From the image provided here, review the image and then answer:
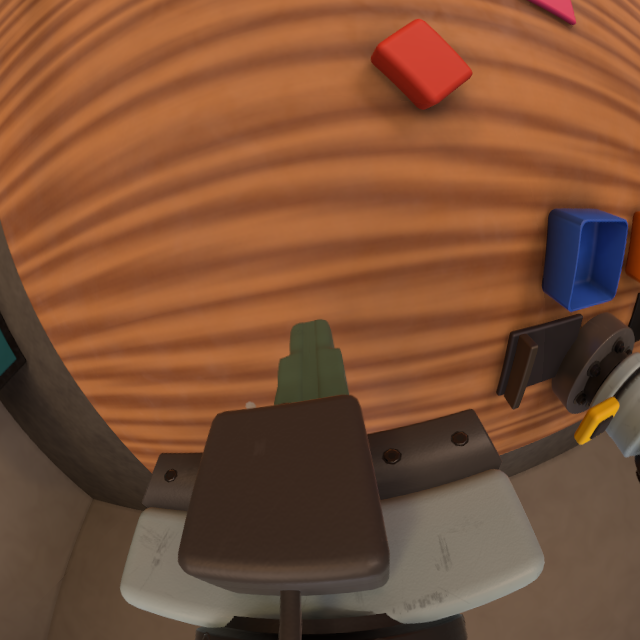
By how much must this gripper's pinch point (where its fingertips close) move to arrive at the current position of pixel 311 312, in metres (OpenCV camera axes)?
(-0.005, -0.019, 0.103)

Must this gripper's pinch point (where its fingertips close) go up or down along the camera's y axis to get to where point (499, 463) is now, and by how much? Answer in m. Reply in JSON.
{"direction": "down", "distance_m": 0.021}

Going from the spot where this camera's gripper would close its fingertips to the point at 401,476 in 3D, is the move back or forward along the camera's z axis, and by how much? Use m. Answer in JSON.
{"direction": "back", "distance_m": 0.101}

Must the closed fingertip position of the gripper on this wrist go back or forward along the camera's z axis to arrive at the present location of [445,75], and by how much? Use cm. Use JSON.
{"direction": "back", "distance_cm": 2.5}

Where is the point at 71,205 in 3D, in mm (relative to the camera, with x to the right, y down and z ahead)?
(-249, -115, 194)

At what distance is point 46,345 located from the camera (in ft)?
3.975

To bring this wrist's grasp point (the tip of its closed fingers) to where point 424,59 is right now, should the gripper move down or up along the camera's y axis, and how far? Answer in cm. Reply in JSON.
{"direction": "up", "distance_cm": 18.9}

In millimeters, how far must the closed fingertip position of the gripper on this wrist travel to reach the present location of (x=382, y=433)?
92

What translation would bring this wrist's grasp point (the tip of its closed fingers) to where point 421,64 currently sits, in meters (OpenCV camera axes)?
(0.072, -0.185, -0.028)

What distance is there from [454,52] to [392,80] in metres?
0.054

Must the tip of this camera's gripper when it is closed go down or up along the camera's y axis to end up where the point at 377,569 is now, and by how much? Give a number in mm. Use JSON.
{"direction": "down", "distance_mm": 19}

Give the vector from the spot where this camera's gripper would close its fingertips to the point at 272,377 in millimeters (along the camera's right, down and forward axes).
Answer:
(-47, 49, 140)

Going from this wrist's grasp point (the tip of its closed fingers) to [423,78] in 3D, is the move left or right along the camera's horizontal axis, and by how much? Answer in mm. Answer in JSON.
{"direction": "right", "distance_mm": 73}

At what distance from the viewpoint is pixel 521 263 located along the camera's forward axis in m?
0.237

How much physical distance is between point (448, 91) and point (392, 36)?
2.17 inches

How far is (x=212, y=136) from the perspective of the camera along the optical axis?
0.181 m

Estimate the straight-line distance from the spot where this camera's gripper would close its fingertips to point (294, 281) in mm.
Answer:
101

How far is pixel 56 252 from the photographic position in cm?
21.5

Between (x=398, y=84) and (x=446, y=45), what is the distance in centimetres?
5.0

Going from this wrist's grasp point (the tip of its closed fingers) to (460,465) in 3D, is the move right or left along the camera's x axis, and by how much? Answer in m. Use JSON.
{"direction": "right", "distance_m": 0.036}
